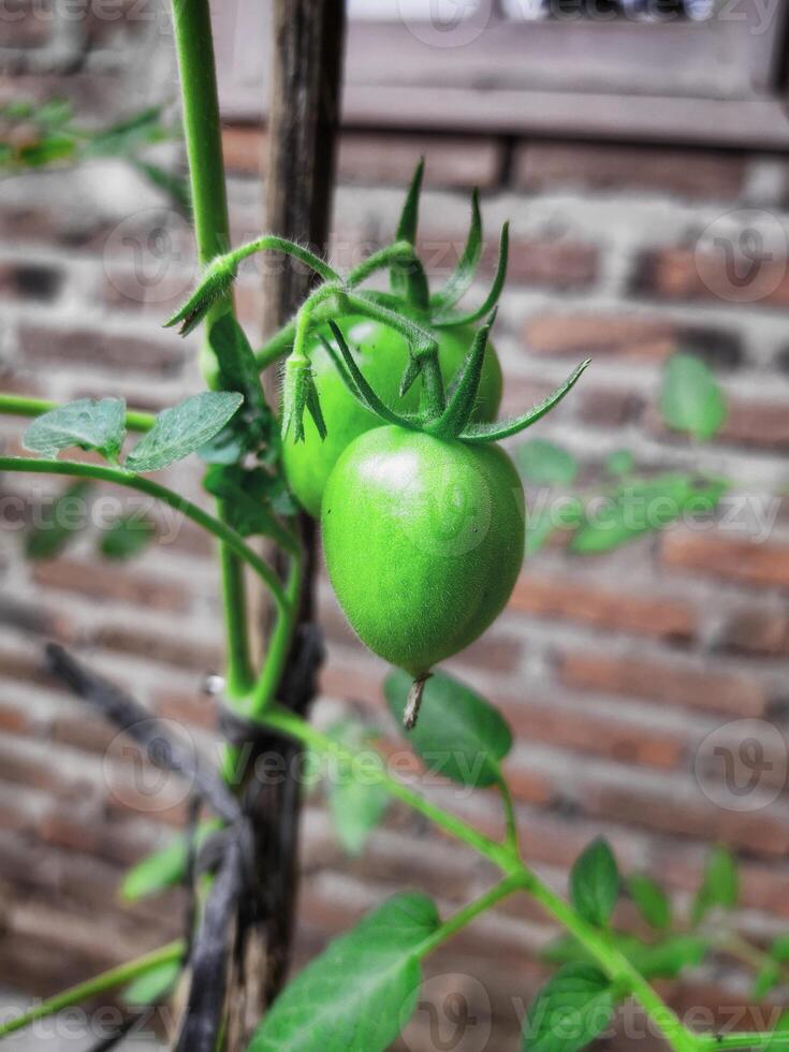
How wide is the green tomato at (422, 542) where the fingers would close on it, in millimetres? Answer in a sentence.
The span of the green tomato at (422, 542) from edge to edge is 37 millimeters.
What is the longest dimension of the green sepal at (407, 232), in millimetres? Answer in a sentence.
The longest measurement of the green sepal at (407, 232) is around 30 millimeters.
Find the distance between the green tomato at (422, 542) and the camera. Give it in millimetres. Answer in a sentence.
The green tomato at (422, 542) is at a depth of 245 millimeters.
Range to the green leaf at (643, 510), in millimetres? Answer in a sentence.
As far as I can tell, the green leaf at (643, 510) is 377 millimeters from the camera.
Can you tell how far the green sepal at (407, 232) is from the camera, in millimetres? Answer in a sentence.
The green sepal at (407, 232) appears at a camera distance of 275 millimeters.
